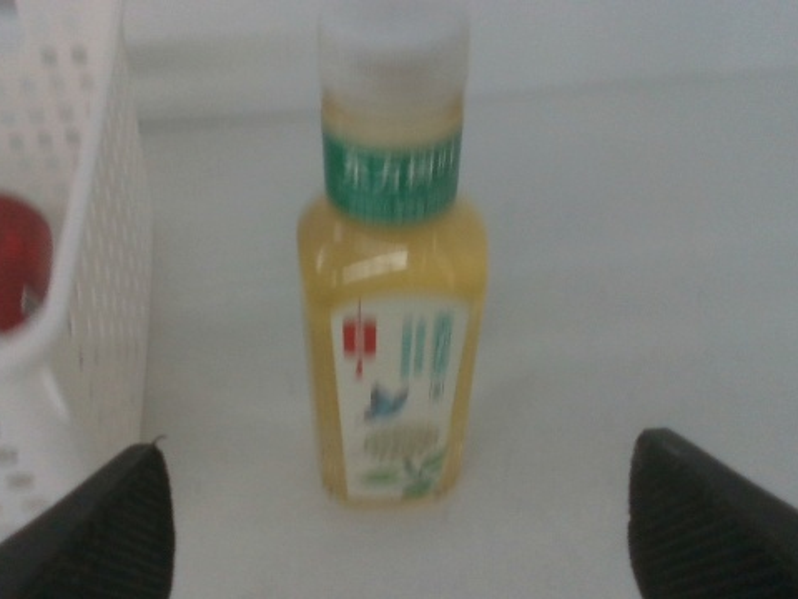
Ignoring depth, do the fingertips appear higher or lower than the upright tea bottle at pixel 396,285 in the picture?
lower
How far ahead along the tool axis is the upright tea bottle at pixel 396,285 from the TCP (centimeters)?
11.2
